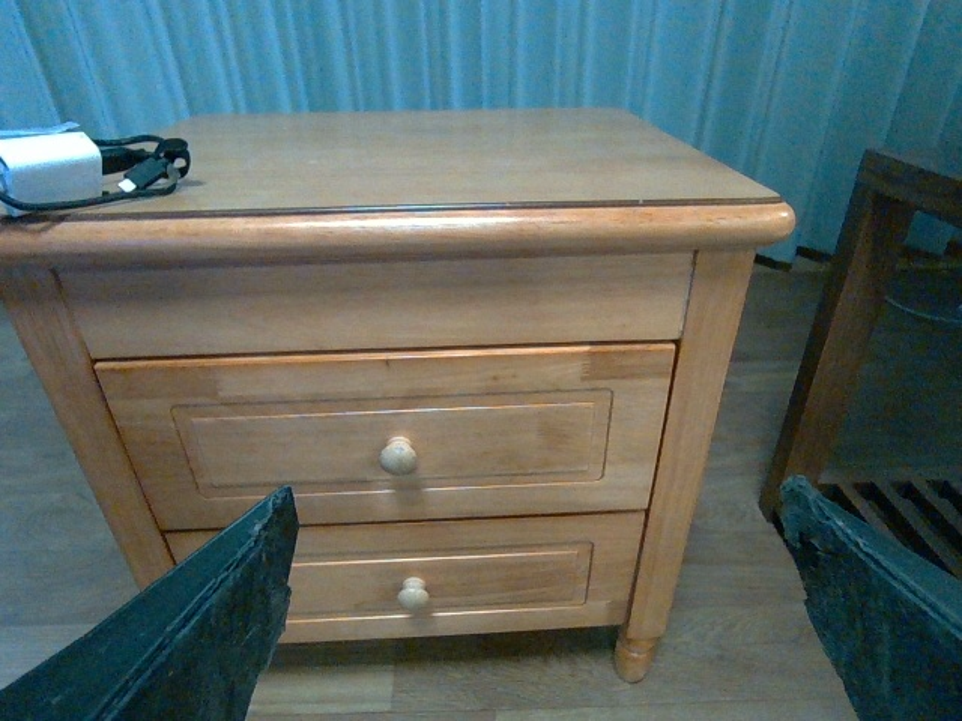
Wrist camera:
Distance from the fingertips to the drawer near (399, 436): 0.318 m.
